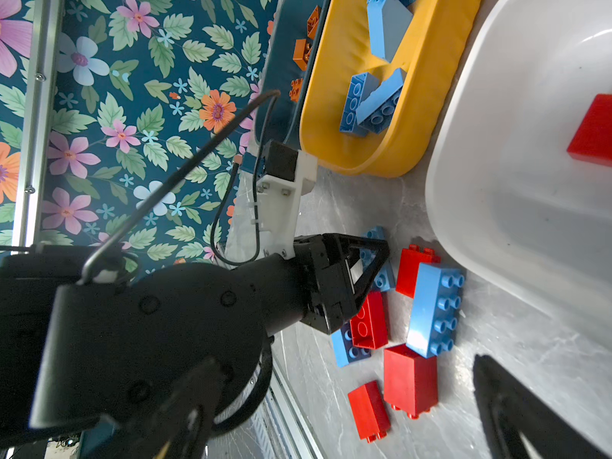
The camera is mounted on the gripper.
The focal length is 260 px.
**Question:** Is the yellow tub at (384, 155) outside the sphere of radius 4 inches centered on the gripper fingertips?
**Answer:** Yes

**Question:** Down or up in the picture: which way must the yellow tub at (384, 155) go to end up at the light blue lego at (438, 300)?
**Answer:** down

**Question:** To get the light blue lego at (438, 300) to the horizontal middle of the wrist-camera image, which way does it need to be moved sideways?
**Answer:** left

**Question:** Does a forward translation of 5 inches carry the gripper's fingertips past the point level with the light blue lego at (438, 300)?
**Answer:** Yes

